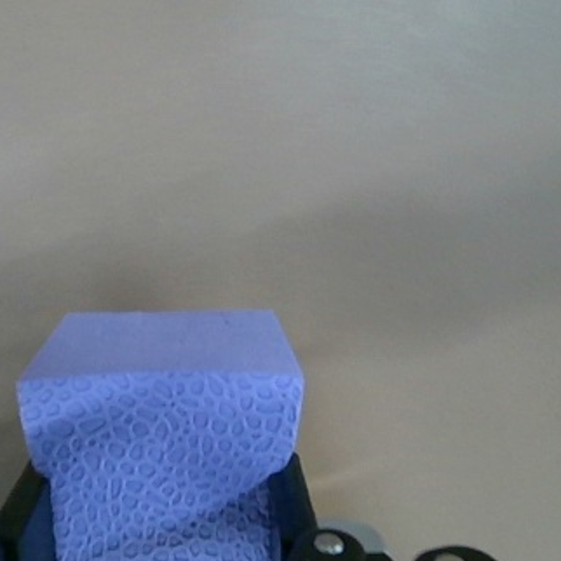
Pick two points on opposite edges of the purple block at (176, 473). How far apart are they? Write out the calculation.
Physical size: about 4.8 cm
Edges: (47, 476), (276, 472)
Size in the image = sqrt((276 - 47)^2 + (476 - 472)^2) = 229 px
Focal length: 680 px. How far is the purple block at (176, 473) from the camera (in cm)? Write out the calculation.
Distance = focal length * physical size / size in the image = 680 * 4.8 / 229 = 14.3 cm
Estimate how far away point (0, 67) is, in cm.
29.1
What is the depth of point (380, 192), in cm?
29.3
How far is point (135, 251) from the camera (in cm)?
30.0
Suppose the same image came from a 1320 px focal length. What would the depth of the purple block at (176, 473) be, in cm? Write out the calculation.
Distance = focal length * physical size / size in the image = 1320 * 4.8 / 229 = 27.7 cm
